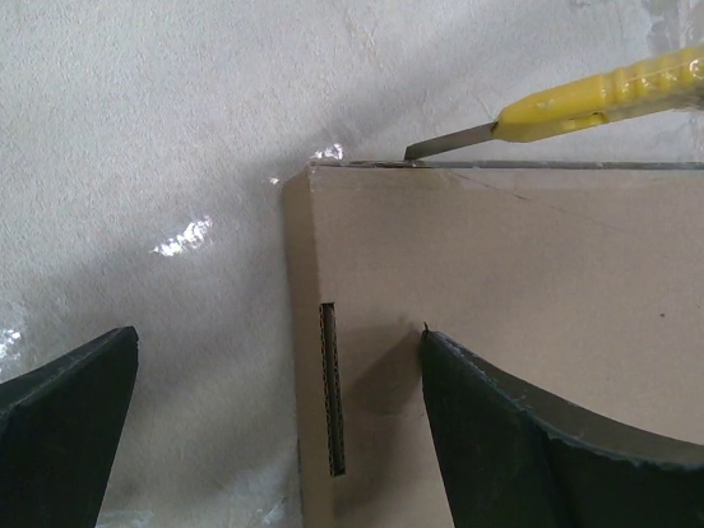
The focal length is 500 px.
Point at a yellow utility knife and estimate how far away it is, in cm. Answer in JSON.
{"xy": [666, 83], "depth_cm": 10.0}
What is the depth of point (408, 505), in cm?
14.8
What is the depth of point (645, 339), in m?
0.180
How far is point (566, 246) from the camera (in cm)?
17.0
